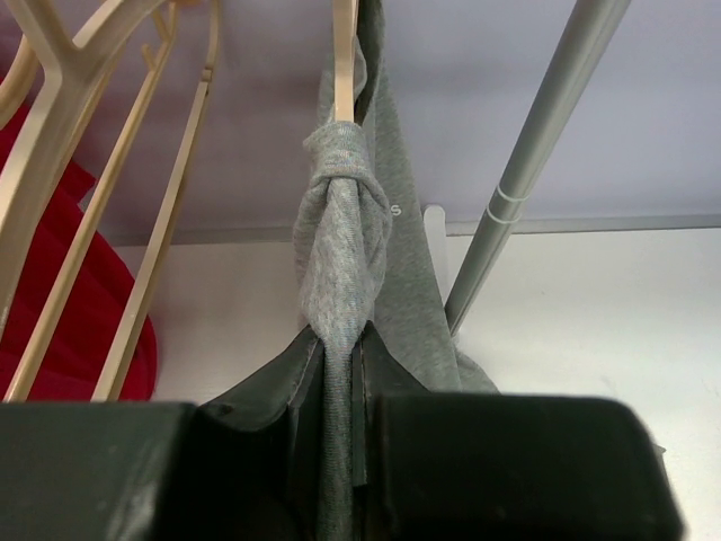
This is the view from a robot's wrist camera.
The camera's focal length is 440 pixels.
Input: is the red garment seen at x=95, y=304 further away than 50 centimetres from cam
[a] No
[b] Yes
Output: a
